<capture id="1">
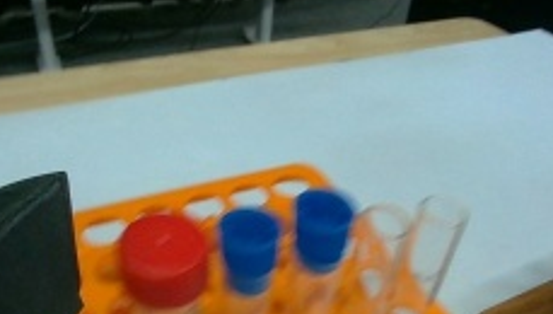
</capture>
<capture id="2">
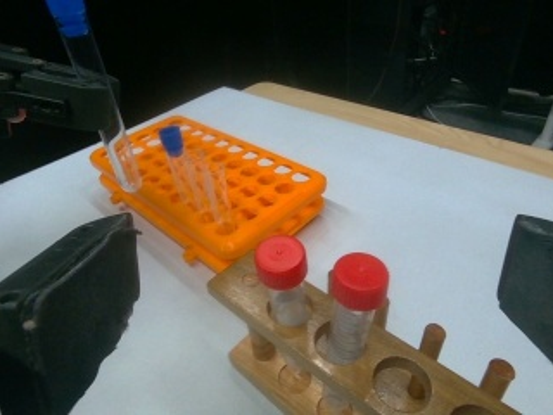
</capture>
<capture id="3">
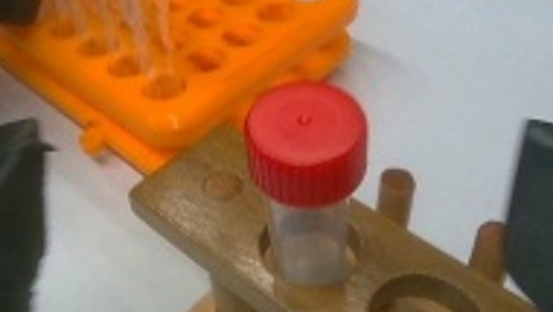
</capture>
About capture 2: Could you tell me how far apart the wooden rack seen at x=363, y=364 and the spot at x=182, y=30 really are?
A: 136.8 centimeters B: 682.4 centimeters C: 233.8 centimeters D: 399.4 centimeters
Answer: A
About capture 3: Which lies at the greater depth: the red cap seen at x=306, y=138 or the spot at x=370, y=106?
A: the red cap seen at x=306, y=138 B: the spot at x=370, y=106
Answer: B
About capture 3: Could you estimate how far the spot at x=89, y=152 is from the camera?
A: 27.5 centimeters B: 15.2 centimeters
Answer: A
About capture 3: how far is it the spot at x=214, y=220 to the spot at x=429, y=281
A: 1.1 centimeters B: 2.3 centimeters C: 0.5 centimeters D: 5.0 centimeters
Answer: D
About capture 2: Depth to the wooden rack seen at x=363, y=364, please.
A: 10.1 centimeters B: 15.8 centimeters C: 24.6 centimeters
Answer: B
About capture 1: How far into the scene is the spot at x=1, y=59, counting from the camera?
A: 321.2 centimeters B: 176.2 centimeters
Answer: B
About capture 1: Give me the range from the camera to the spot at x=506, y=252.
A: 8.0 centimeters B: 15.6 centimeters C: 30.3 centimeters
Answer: C
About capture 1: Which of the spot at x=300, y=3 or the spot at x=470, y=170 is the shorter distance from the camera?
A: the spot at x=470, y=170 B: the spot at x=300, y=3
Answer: A
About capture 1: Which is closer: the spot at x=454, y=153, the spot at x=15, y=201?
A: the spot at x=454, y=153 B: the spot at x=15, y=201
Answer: B
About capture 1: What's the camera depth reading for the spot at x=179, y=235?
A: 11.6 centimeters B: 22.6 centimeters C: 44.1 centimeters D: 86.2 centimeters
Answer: A
